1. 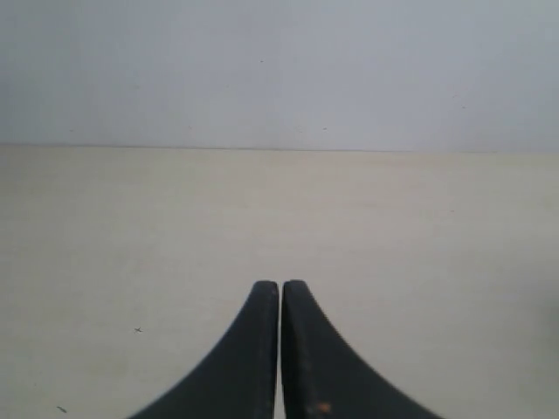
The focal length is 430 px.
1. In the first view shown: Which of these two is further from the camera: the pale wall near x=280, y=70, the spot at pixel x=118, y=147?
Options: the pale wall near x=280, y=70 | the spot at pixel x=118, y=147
the spot at pixel x=118, y=147
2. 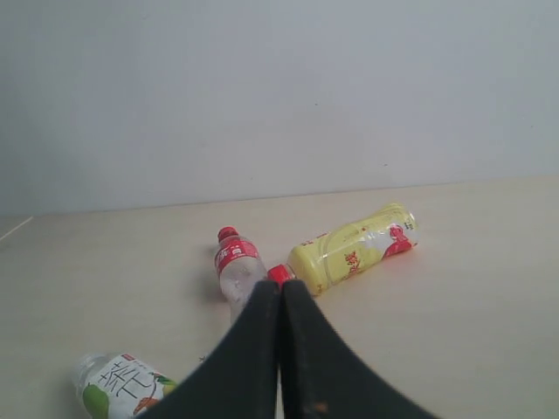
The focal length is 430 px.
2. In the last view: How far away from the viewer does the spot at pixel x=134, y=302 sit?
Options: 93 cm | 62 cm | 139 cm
62 cm
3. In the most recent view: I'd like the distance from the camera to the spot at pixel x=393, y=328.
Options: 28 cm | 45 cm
45 cm
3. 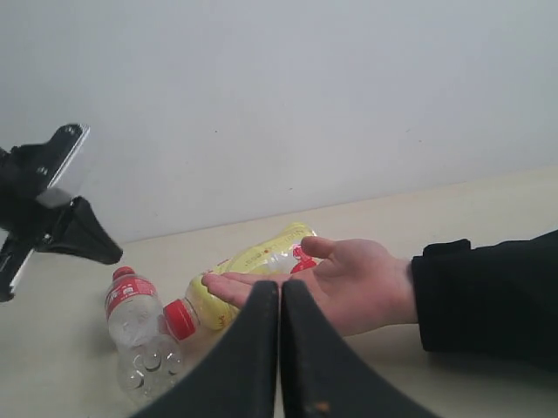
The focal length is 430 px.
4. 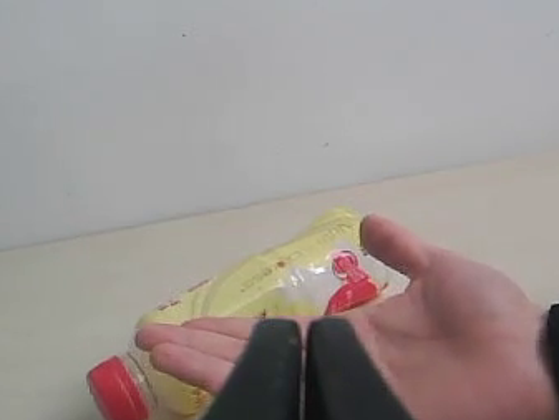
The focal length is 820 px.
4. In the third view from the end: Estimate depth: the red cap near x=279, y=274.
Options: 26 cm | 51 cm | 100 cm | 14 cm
51 cm
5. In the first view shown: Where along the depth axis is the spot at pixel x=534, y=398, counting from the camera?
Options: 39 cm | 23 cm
39 cm
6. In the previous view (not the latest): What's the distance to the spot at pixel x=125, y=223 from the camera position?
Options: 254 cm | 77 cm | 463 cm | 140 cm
77 cm
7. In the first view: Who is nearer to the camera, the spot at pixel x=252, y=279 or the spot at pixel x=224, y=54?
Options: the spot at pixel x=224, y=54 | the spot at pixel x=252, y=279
the spot at pixel x=252, y=279
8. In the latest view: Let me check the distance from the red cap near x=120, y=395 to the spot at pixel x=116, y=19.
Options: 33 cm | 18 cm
33 cm
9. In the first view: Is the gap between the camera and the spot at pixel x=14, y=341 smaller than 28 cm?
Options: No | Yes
No
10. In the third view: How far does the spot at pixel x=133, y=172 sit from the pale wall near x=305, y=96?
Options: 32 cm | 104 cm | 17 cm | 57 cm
32 cm
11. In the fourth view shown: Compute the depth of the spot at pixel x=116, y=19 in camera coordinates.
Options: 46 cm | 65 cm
65 cm
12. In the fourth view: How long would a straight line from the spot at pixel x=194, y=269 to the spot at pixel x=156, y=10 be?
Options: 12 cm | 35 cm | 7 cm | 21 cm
21 cm
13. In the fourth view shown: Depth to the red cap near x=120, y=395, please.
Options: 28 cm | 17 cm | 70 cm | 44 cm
44 cm
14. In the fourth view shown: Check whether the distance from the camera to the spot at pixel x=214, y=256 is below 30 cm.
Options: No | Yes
No
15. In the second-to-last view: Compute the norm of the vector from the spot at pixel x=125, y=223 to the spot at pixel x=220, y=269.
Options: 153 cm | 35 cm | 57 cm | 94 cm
35 cm
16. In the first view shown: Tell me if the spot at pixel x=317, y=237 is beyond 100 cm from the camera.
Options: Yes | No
No
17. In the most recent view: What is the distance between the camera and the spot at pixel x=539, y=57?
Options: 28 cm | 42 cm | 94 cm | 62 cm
62 cm
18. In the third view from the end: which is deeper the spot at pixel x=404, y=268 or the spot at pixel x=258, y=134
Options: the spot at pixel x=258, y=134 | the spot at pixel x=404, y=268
the spot at pixel x=258, y=134
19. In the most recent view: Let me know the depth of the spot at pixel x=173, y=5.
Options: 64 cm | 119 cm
64 cm
